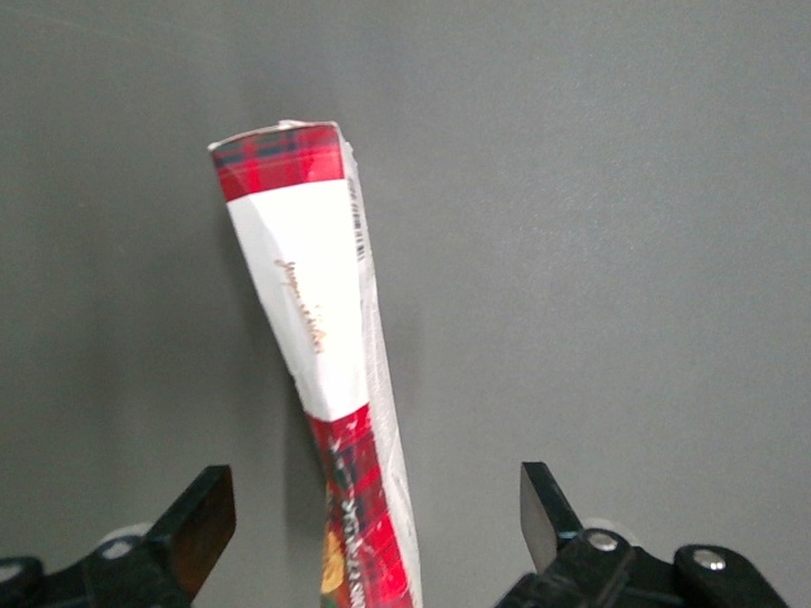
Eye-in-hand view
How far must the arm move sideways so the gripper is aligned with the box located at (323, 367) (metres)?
About 0.015 metres left, I think.

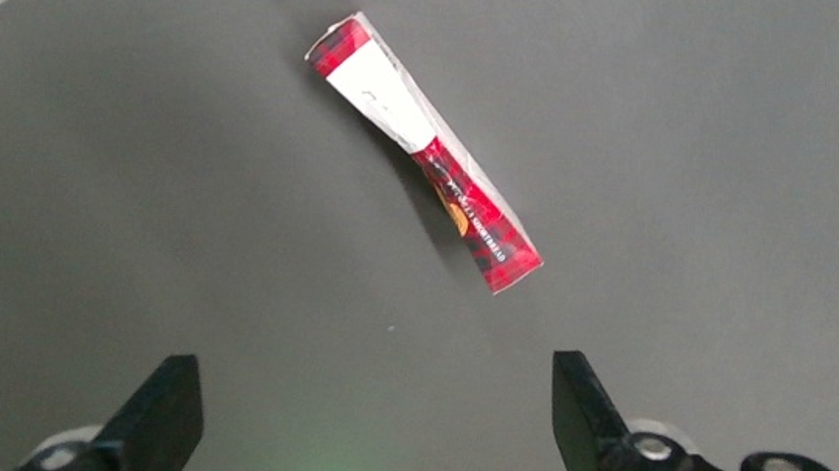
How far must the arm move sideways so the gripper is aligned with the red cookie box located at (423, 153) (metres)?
About 0.018 metres right, I think.

